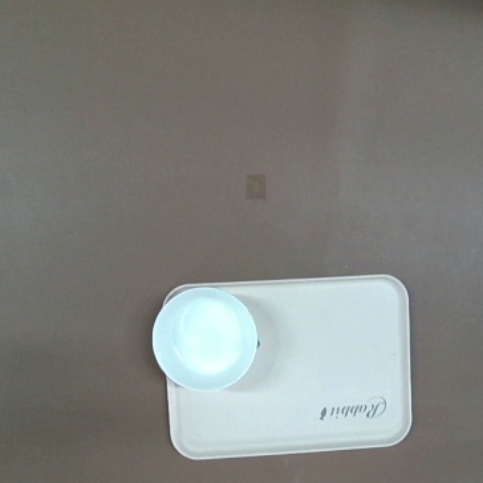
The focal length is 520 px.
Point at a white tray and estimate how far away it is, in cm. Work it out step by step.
Location: (325, 386)
Endpoints: (284, 280), (293, 453)
Size in pixels = sqrt((293 - 284)**2 + (453 - 280)**2) = 173 px
Real size ~ 22.1 cm
Depth = focal length * real size / size in pixels = 520 * 22.1 / 173 = 66.4 cm
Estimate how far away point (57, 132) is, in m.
0.612
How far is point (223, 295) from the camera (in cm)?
59.9
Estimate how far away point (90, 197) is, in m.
0.620
